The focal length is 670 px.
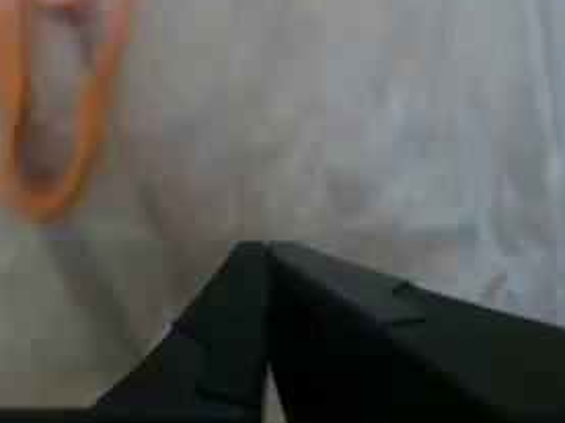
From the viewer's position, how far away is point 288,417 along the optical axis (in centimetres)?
9.5

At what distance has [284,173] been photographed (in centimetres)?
11.3

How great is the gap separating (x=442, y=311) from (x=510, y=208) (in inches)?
2.21

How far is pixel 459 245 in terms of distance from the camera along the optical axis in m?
0.12

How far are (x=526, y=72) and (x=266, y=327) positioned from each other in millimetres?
76

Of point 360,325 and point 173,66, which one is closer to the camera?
point 360,325

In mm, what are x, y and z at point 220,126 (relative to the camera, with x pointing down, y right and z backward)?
(-14, -11, -111)

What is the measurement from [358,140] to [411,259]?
23 mm

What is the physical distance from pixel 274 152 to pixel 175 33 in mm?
26

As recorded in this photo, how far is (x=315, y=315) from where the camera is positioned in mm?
81

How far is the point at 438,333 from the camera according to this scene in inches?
2.63

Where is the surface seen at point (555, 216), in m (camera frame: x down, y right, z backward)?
(0.001, 0.048, -0.126)

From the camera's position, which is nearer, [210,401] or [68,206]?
[210,401]

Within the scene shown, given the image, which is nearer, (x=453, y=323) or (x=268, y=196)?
(x=453, y=323)

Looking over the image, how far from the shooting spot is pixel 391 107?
0.12m

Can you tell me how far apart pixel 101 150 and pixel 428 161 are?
5.6cm

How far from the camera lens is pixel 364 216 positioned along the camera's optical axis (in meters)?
0.12

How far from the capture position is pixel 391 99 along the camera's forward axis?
0.12 metres

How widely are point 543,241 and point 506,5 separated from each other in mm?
43

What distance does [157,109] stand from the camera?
10.8cm

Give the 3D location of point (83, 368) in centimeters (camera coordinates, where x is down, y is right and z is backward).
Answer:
(2.5, -3.2, -10.7)
